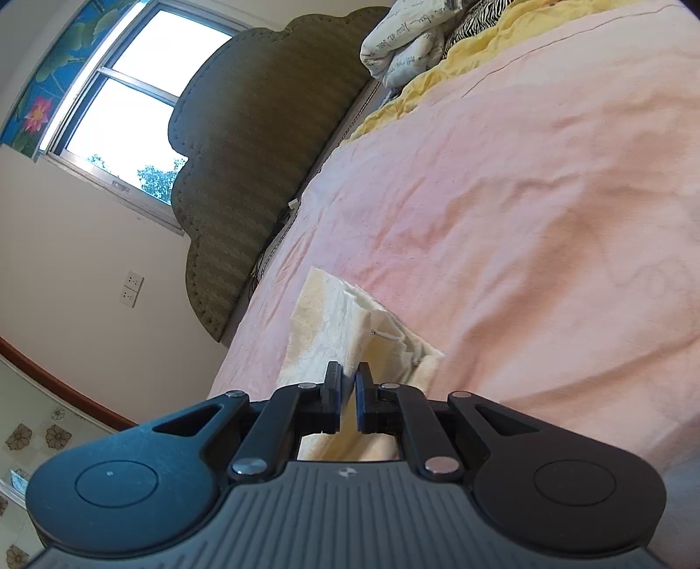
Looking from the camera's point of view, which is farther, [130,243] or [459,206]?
[130,243]

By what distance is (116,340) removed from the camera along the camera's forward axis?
1412 mm

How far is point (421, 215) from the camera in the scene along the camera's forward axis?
0.237 metres

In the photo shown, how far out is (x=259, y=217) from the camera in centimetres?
146.3

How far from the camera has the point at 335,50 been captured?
137.7 centimetres

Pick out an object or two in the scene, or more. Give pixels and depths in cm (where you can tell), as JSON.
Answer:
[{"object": "headboard", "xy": [262, 153], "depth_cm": 140.2}, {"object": "pants", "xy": [332, 332]}, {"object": "white drawstring", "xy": [387, 335], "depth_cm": 15.2}, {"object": "window", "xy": [122, 88]}]

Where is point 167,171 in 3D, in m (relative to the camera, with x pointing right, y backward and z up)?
(-0.911, -1.390, 0.619)

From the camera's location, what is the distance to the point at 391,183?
32.5 cm

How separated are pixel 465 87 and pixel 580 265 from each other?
0.274 metres

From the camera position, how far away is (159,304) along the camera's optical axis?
144.9 centimetres

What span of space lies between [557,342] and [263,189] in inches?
59.30

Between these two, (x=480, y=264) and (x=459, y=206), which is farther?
(x=459, y=206)

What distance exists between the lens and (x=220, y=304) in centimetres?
149.6

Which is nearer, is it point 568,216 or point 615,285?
point 615,285

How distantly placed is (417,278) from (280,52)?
1687 mm

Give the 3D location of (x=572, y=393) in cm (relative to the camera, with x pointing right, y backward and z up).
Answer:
(7.7, -9.0, -3.4)

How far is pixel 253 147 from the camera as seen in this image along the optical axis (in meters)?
1.382

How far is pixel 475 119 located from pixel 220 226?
1.396 m
